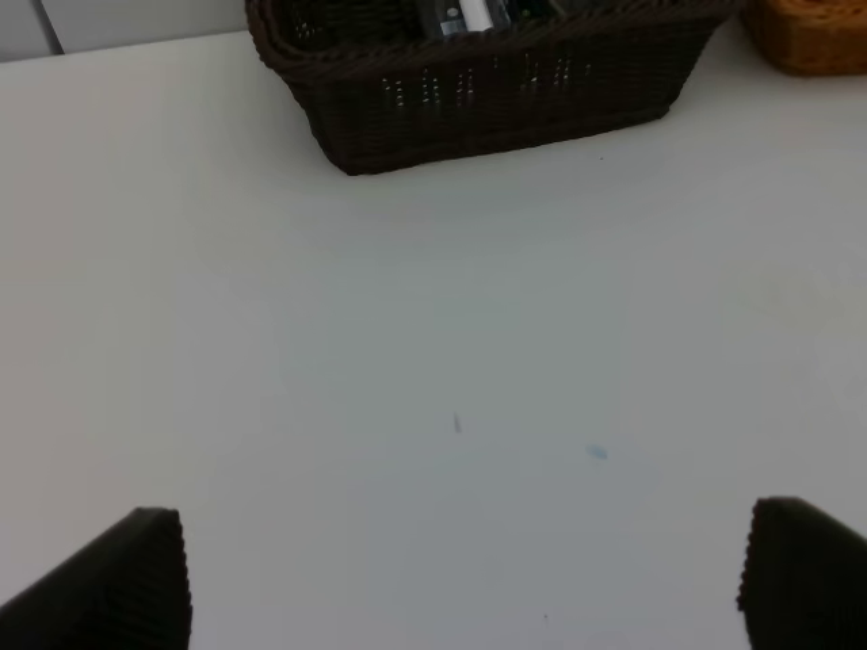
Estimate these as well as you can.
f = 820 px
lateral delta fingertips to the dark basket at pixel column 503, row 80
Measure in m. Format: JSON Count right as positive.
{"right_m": 0.036}

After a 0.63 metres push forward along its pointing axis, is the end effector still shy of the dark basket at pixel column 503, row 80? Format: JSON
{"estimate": false}

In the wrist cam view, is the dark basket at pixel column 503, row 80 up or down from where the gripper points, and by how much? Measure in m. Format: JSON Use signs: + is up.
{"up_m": 0.020}

